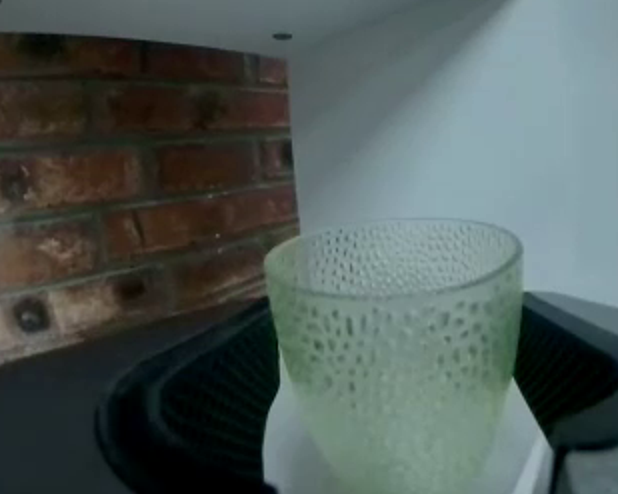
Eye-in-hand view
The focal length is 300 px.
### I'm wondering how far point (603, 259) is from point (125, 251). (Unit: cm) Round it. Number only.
36

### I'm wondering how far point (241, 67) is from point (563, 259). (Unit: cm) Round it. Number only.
35

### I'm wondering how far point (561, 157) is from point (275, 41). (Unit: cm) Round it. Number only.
21

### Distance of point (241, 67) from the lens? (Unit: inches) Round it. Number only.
12

